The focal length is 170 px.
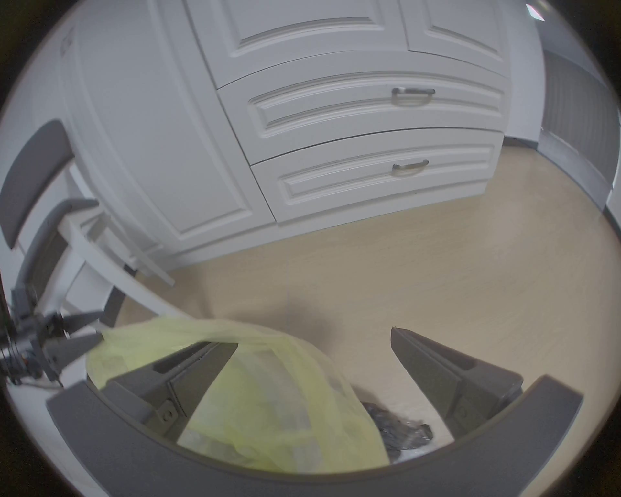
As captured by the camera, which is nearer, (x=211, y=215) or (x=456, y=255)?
(x=456, y=255)

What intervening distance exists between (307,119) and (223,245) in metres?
0.468

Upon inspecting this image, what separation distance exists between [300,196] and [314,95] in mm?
241

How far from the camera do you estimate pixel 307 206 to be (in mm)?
457

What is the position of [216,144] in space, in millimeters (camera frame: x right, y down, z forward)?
(-210, -231, 307)

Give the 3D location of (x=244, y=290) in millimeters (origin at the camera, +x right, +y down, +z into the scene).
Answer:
(-193, 121, 462)

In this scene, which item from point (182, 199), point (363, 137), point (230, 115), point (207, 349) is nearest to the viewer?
point (207, 349)

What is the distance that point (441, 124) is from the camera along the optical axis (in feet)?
0.959

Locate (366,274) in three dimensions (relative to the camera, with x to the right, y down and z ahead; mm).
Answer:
(139, 63, 400)

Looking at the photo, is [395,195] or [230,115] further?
[395,195]

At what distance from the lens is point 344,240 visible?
0.489 metres

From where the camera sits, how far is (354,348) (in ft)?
0.974

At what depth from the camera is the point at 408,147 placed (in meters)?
0.343

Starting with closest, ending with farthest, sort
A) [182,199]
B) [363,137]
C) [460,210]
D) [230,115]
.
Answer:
[230,115] < [363,137] < [182,199] < [460,210]

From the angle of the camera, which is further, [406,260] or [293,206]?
[293,206]

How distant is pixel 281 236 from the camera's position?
21.43 inches

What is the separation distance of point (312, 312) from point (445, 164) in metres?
0.553

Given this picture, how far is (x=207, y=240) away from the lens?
0.510 metres

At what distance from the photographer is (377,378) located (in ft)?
0.817

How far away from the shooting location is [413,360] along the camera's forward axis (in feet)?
0.218

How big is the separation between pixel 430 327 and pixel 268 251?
485 mm

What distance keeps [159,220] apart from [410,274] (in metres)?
0.744

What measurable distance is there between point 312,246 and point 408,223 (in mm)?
307
